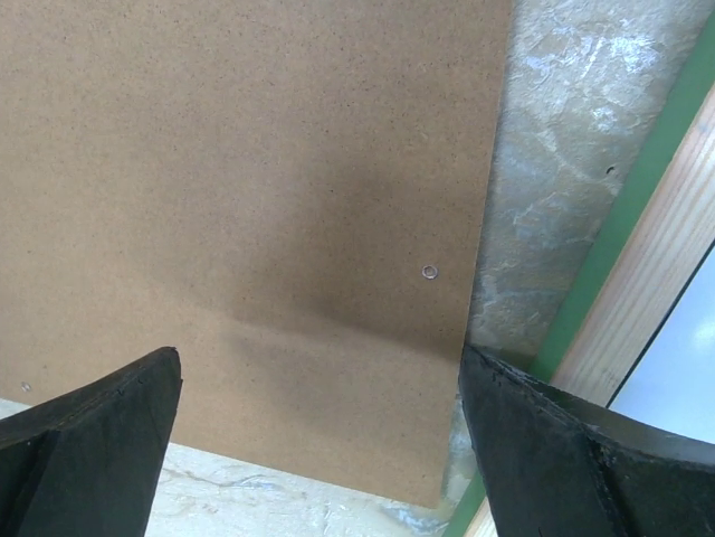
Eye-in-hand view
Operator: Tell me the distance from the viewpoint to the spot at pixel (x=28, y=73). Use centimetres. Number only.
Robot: 14.3
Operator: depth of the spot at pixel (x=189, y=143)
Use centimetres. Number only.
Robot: 14.2
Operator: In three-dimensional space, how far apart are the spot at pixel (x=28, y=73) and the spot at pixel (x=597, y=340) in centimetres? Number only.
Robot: 18.6
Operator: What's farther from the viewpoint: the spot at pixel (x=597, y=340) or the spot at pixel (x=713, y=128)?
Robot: spot at pixel (x=597, y=340)
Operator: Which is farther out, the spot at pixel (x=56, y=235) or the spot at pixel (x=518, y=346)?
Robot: spot at pixel (x=56, y=235)
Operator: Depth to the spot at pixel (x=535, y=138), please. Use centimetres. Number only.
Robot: 12.0
